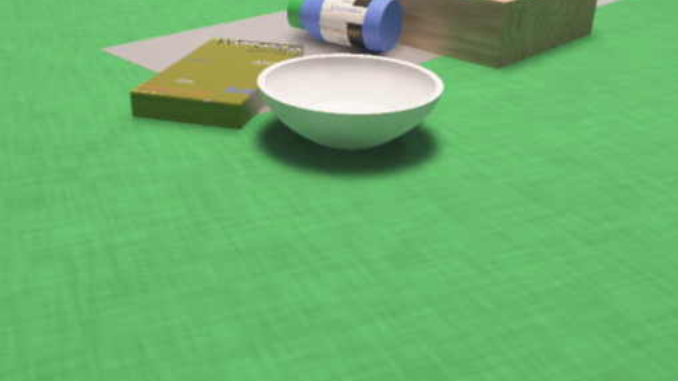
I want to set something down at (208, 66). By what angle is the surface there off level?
approximately 0°
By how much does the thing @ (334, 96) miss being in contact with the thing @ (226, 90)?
approximately 0.014 m
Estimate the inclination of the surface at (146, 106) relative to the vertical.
approximately 0°
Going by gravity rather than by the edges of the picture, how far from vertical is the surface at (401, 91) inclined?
approximately 40°
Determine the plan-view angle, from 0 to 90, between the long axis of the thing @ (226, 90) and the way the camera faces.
approximately 13°
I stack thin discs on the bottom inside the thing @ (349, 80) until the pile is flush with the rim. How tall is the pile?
approximately 0.026 m
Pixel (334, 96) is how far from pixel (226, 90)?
approximately 0.071 m
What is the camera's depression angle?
approximately 27°
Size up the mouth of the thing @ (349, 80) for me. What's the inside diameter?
approximately 0.104 m
